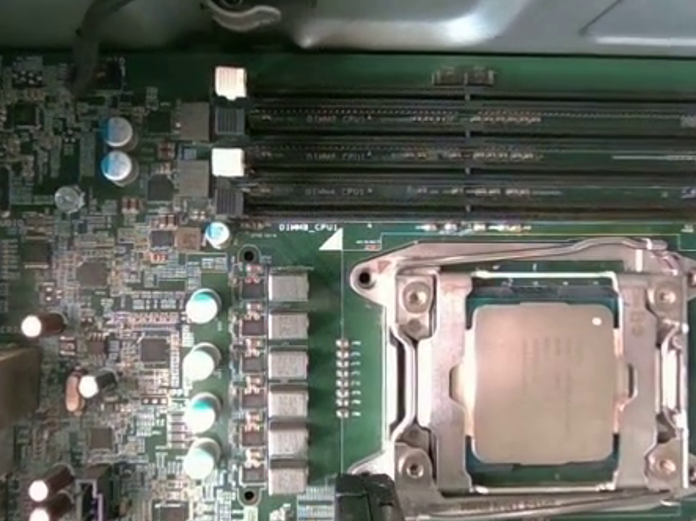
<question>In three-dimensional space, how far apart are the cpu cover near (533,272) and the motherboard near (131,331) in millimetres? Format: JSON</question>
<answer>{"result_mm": 112}</answer>
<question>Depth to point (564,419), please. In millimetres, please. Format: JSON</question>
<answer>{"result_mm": 170}</answer>
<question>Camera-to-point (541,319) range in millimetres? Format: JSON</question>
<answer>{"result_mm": 169}</answer>
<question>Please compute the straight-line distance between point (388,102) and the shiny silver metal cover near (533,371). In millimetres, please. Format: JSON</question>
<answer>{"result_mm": 83}</answer>
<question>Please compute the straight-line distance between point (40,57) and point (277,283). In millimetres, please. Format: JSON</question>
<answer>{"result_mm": 91}</answer>
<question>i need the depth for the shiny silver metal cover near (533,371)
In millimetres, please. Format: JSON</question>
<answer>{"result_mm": 170}</answer>
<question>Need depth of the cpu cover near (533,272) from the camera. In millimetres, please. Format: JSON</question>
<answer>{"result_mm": 175}</answer>
